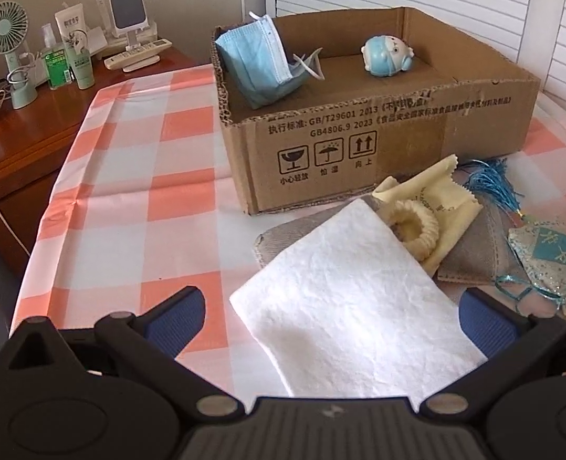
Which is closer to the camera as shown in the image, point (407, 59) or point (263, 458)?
point (263, 458)

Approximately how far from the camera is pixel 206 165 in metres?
0.33

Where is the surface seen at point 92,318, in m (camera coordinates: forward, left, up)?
(0.229, 0.125, -0.059)

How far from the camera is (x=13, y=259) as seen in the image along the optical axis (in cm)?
57.1

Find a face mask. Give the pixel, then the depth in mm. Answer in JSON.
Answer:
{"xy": [258, 66], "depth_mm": 331}

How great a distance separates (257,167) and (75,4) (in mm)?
827

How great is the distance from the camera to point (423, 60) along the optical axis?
0.42 m

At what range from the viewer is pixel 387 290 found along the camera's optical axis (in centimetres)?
19.5

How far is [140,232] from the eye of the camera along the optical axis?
0.915 ft

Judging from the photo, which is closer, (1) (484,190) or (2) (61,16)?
(1) (484,190)

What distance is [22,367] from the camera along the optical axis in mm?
72

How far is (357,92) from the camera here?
0.37 meters

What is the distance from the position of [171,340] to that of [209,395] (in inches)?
2.15

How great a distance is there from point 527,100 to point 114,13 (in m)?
0.70

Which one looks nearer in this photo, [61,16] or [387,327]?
[387,327]

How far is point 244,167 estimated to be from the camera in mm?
245

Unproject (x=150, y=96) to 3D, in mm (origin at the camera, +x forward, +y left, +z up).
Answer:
(436, 163, 157)

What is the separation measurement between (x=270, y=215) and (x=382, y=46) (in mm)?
228

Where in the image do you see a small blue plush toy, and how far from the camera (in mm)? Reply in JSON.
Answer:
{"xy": [383, 54], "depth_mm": 367}

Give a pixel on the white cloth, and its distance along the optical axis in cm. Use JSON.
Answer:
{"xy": [352, 296], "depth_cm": 20.2}
